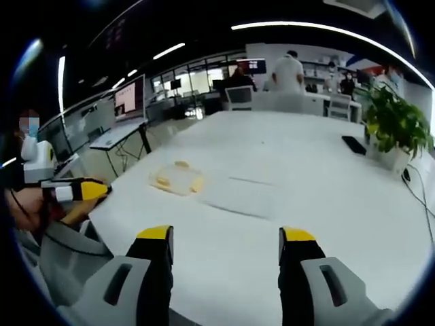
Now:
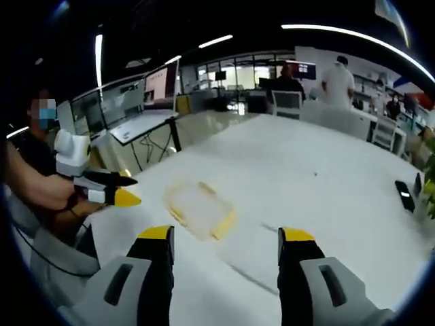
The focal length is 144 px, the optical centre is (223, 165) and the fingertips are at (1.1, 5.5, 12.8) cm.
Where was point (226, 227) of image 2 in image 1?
[202, 184]
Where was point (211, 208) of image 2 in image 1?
[187, 176]
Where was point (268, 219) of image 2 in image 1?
[234, 174]
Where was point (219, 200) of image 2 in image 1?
[192, 170]
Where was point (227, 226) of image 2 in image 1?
[202, 183]
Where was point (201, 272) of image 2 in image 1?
[188, 214]
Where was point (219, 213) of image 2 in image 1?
[194, 177]
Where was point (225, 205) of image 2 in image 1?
[198, 173]
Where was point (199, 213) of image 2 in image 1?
[179, 181]
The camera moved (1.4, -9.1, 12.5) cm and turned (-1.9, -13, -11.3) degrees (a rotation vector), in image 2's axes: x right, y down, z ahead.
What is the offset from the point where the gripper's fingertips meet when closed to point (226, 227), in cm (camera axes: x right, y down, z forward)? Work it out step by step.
In image 1: (202, 184)
Lens distortion: too large to triangulate
Estimated depth ≈ 27.0 cm
Right of the camera ≈ 0.6 cm
Down from the camera ≈ 12.5 cm
Offset = (right, down, depth) − fingertips = (0.6, 12.5, 27.0) − (1.1, 5.5, 12.8) = (-0.5, 7.0, 14.2) cm
Between the fingers? no
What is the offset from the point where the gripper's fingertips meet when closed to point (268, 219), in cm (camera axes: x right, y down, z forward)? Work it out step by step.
In image 1: (234, 174)
Lens distortion: too large to triangulate
Estimated depth ≈ 27.4 cm
Right of the camera ≈ 9.4 cm
Down from the camera ≈ 11.3 cm
Offset = (right, down, depth) − fingertips = (9.4, 11.3, 27.4) − (1.1, 5.5, 12.8) = (8.3, 5.8, 14.6) cm
Between the fingers? no
